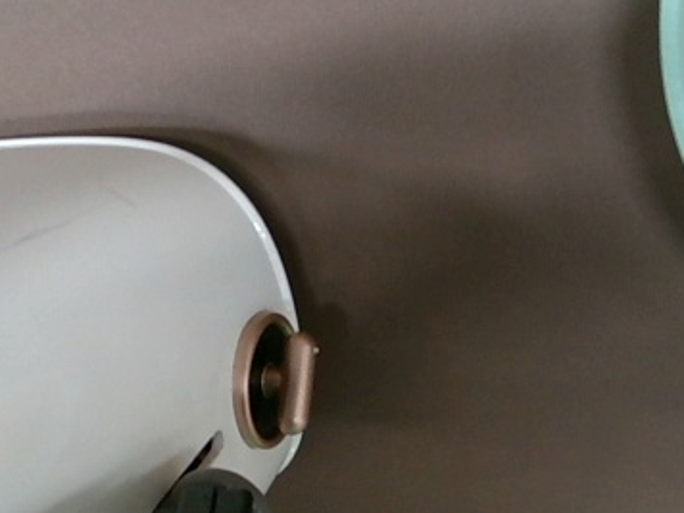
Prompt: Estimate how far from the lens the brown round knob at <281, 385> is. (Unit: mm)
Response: 216 mm

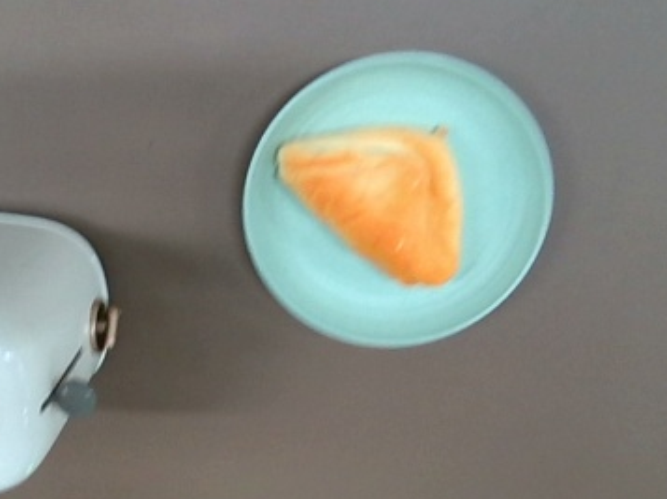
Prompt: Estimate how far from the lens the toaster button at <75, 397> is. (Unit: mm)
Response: 405 mm

